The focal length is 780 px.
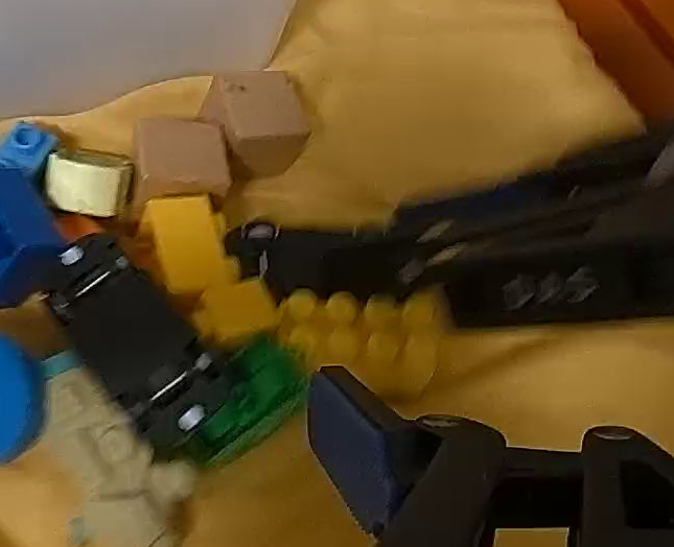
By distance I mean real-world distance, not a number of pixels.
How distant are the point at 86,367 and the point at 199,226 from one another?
52 mm

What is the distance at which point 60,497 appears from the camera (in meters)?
0.190

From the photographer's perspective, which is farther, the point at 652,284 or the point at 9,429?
the point at 9,429

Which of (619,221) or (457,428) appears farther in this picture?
(619,221)

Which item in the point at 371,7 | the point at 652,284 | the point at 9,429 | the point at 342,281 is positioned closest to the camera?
the point at 652,284

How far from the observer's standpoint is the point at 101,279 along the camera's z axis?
204mm

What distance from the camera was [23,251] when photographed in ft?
0.652

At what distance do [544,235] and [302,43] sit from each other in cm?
18.1

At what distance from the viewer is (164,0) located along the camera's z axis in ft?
0.768

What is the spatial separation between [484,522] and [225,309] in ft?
0.444

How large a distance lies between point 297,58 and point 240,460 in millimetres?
167

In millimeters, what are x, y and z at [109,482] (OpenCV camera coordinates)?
(-55, 54, 185)

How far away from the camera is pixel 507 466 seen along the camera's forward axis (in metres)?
0.096

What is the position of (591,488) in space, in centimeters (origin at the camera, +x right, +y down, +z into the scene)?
(3.1, 2.5, 8.6)

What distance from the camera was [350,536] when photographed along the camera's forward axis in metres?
0.210

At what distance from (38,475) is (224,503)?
0.166 ft

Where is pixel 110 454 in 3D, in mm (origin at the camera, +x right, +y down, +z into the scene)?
(-56, 47, 188)

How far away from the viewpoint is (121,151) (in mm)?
251

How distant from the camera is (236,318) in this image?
0.209 m

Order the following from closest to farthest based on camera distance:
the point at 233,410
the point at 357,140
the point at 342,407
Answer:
the point at 342,407, the point at 233,410, the point at 357,140

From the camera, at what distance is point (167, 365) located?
196mm

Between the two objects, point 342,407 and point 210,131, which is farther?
point 210,131

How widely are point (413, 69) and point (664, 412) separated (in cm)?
17.5
